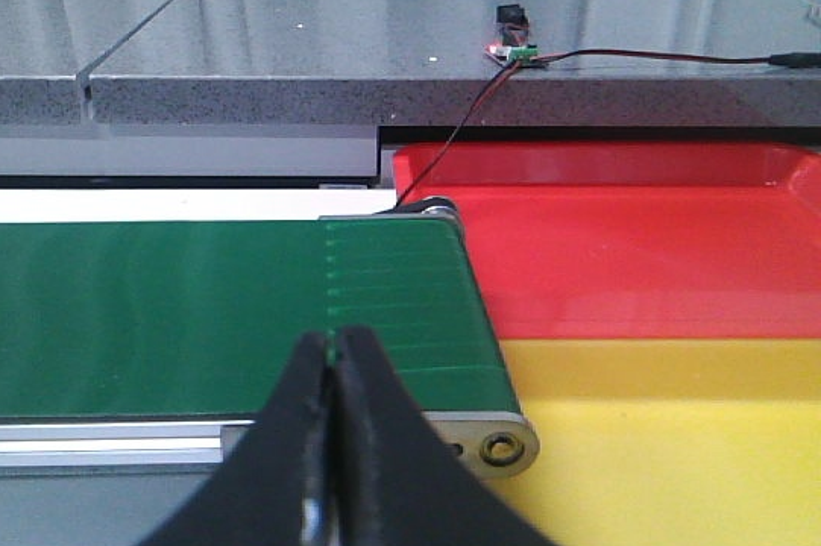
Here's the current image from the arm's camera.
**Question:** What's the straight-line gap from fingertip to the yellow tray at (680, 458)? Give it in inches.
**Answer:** 11.1 inches

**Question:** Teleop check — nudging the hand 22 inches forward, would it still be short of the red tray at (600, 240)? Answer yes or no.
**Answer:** no

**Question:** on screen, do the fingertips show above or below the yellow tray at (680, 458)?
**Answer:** above

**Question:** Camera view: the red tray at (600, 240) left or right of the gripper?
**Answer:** right

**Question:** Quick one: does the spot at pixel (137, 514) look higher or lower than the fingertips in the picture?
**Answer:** lower

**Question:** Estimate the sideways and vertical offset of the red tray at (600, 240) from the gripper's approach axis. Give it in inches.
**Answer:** right 7.1 inches and down 5.8 inches

